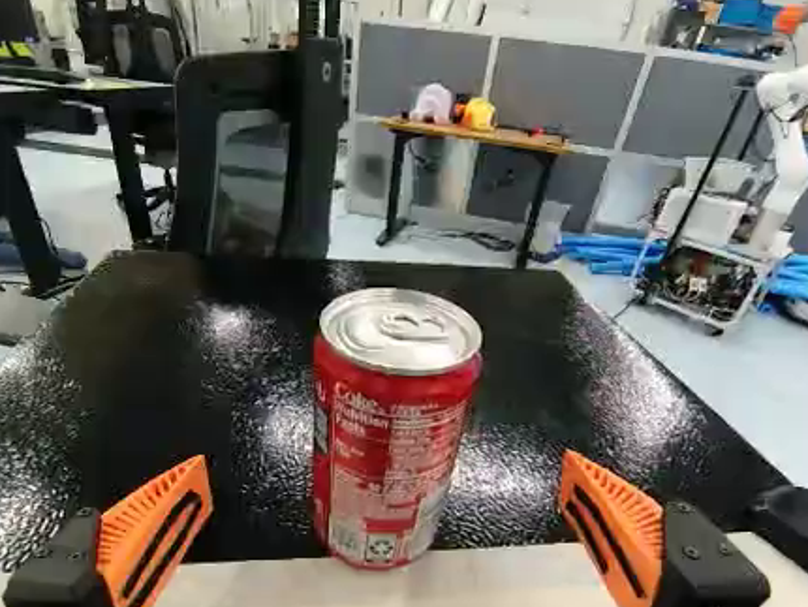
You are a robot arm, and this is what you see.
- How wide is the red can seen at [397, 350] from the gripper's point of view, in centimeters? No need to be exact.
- 5 cm.
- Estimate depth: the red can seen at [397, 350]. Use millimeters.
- 144 mm.
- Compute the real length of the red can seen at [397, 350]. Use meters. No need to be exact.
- 0.11 m.
